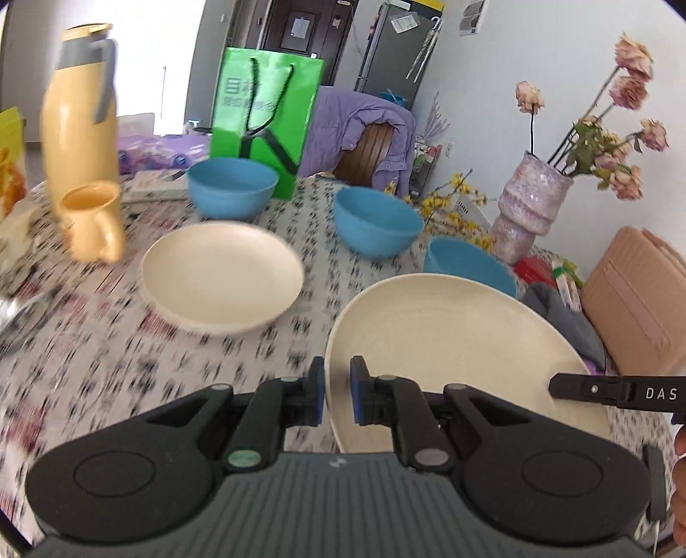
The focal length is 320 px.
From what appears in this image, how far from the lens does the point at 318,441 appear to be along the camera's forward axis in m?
0.252

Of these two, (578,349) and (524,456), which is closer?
(524,456)

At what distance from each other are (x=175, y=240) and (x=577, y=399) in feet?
1.477

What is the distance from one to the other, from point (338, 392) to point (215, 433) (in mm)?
79

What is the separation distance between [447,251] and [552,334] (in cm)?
27.7

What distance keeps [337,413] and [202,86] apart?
126.76 inches

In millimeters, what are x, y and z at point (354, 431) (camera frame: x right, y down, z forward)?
(7, 68, 140)

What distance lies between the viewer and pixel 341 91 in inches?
41.30

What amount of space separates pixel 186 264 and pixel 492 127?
5.221 feet

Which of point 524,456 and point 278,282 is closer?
point 524,456

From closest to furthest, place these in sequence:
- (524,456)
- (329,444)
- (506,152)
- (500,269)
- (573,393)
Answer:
(524,456) < (573,393) < (329,444) < (500,269) < (506,152)

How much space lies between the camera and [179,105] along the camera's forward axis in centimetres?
214.0

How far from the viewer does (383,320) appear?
0.204 metres

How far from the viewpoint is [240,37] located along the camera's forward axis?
285.6 centimetres

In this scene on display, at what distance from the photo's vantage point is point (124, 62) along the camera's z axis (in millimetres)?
1766

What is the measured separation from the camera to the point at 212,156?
0.518 meters

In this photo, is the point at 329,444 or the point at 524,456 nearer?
the point at 524,456

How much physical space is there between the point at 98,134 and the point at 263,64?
0.284 metres

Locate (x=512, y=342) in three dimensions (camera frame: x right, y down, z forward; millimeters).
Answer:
(131, 43, 215)

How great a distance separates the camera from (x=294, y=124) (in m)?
0.494

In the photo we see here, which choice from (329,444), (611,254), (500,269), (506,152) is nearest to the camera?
(329,444)

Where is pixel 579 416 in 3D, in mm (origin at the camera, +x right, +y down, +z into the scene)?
(163, 89, 160)

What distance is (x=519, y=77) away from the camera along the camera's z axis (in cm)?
110.2
